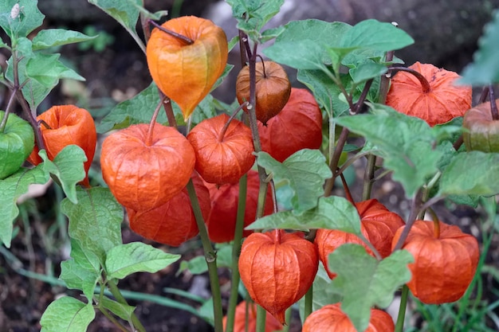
Along the camera's viewing axis, the orange lantern husk at column 277, row 269 is 589 millimeters out.
In reality, the orange lantern husk at column 277, row 269 is 46 millimeters wide.
The distance separating the orange lantern husk at column 277, row 269 and the green leaf at column 315, row 217 is roughly 50 millimeters.
The actual length of the curved stem at column 153, row 123 is close to 30 millimeters.
Between the green leaf at column 315, row 217 and the broad green leaf at column 147, row 107, the more distant from the lens is the broad green leaf.
Taking depth into account, the broad green leaf at column 147, row 107 and the curved stem at column 153, row 123 are 112 millimeters apart.
